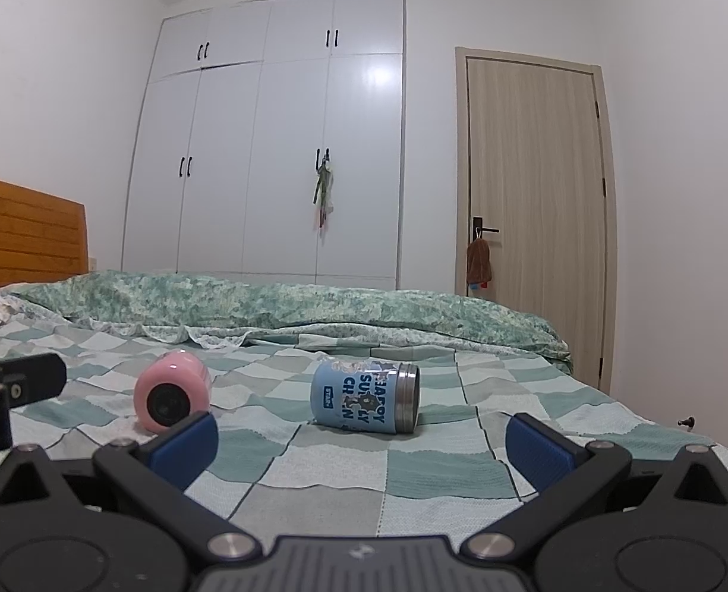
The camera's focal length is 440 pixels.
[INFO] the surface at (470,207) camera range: 2.258 m
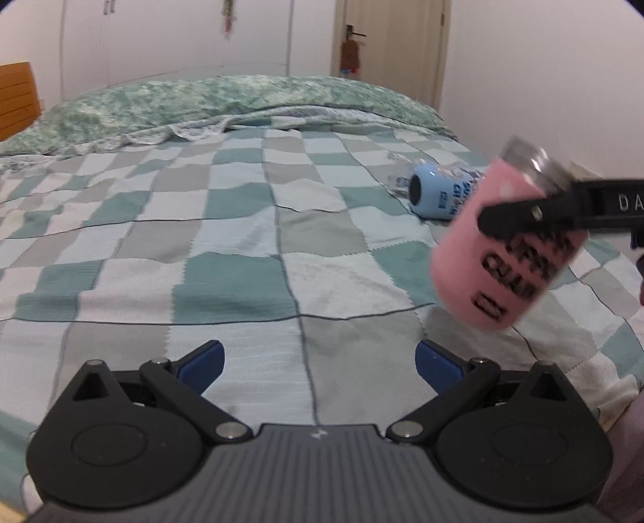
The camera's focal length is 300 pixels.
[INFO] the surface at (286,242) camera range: 0.322 m
